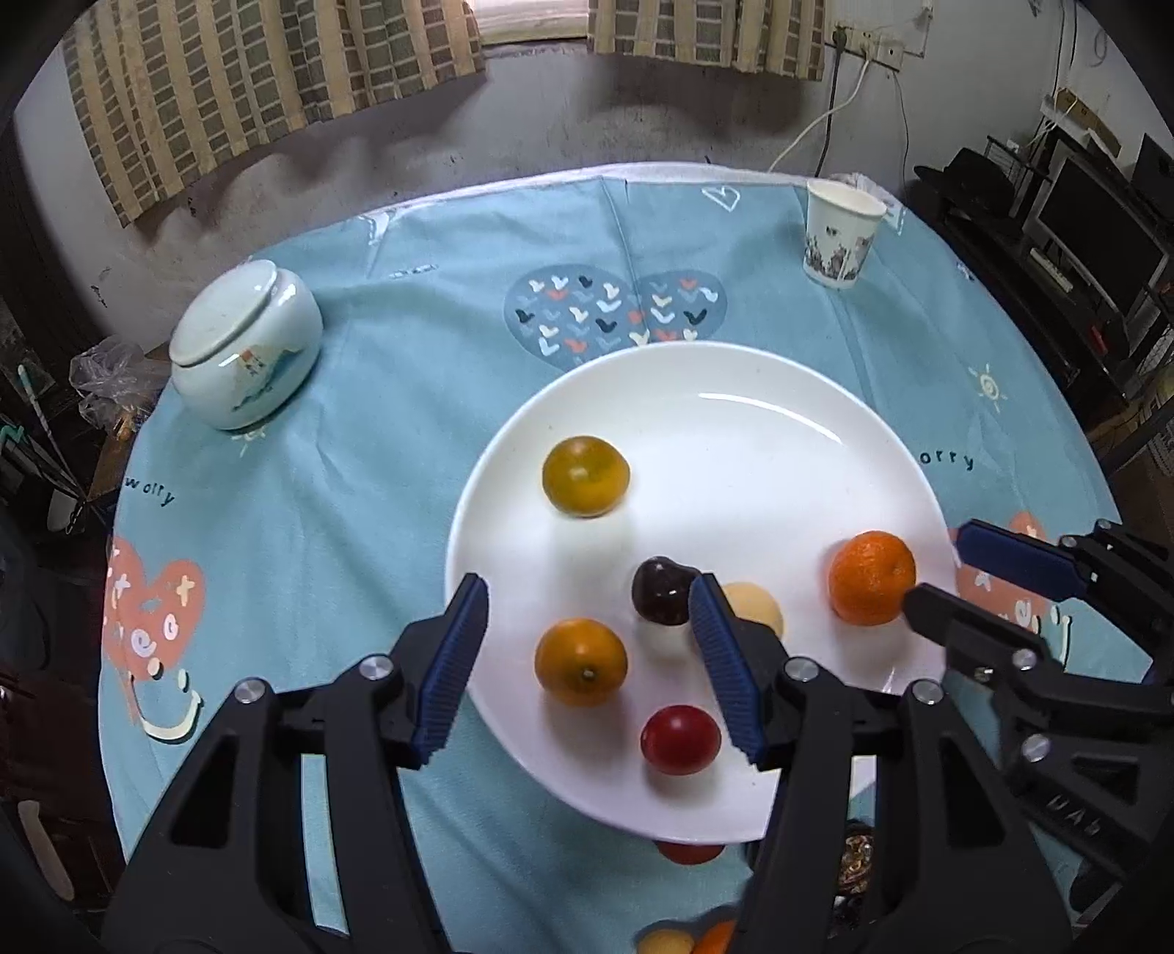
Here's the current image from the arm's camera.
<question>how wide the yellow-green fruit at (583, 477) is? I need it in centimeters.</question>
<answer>The yellow-green fruit at (583, 477): about 4.2cm.</answer>
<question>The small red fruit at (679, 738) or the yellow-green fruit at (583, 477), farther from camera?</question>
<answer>It would be the yellow-green fruit.</answer>
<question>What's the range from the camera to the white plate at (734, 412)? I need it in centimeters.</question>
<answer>Approximately 25.0cm.</answer>
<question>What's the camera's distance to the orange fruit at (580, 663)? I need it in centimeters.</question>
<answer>It's roughly 15.5cm from the lens.</answer>
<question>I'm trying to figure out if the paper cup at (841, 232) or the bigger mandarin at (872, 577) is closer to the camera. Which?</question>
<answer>It looks like the bigger mandarin is nearer.</answer>
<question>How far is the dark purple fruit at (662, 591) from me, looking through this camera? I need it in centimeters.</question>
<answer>It's roughly 18.5cm from the lens.</answer>
